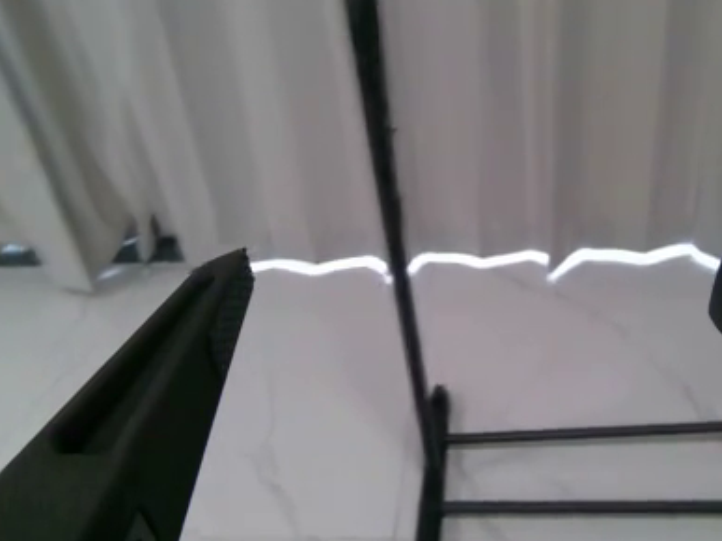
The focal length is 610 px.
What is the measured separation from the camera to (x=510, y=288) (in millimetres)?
1445

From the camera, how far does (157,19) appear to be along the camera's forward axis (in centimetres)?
136.6

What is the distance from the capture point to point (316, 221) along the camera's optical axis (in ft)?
5.25

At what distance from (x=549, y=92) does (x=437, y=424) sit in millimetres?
771

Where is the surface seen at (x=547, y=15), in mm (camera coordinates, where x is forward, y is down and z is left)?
(1248, -538, -396)

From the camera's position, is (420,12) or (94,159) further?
(94,159)

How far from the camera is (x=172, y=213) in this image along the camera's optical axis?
163.1cm

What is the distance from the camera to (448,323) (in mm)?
1364

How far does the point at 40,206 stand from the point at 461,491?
4.046 ft

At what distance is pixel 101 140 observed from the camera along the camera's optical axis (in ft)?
5.24

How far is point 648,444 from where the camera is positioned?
97.5 centimetres

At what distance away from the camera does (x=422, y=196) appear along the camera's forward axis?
1542 mm

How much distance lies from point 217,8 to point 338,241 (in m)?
0.61

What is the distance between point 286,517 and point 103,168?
1071 mm

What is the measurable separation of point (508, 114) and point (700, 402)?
0.75 metres

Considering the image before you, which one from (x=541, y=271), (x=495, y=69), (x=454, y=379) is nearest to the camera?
(x=454, y=379)

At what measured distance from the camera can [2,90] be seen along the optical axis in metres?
1.47

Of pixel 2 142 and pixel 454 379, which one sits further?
pixel 2 142

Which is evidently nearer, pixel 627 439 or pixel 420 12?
pixel 627 439

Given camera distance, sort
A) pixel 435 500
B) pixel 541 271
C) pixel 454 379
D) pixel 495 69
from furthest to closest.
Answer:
pixel 541 271 → pixel 495 69 → pixel 454 379 → pixel 435 500

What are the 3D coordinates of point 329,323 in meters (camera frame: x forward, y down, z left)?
(1.430, 0.125, 0.068)

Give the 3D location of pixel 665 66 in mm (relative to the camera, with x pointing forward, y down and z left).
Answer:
(1252, -446, -662)

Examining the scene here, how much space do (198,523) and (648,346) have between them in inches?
35.94
